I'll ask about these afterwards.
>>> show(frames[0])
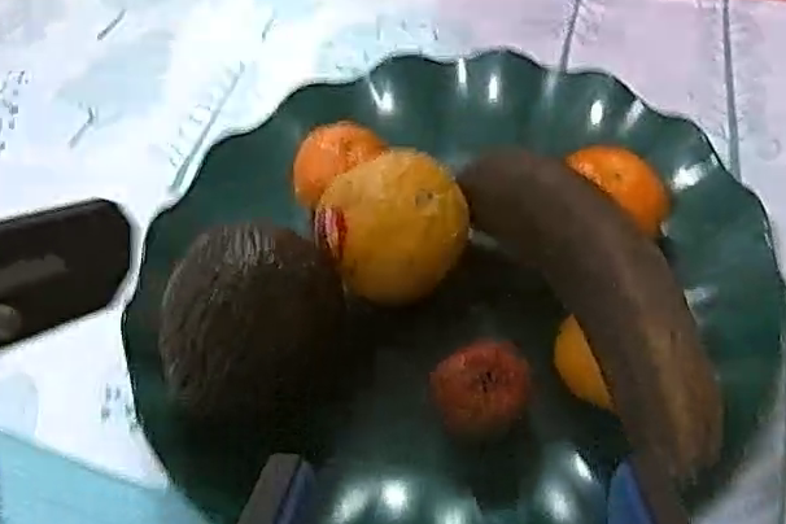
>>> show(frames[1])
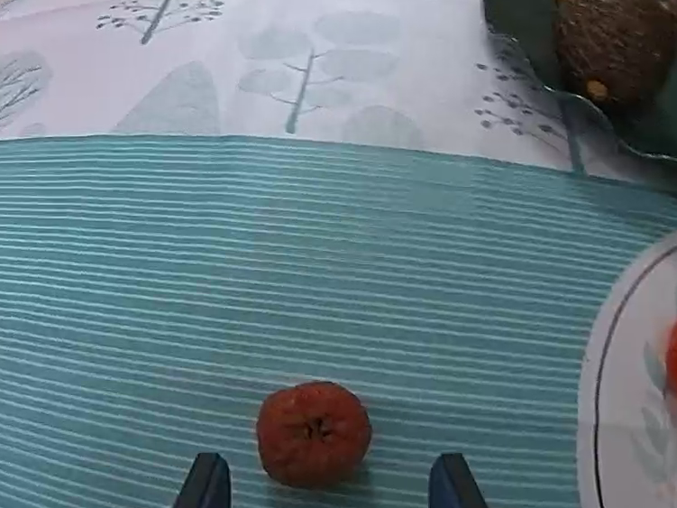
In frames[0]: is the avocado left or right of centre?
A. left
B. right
A. left

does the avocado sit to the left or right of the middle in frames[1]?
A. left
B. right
B. right

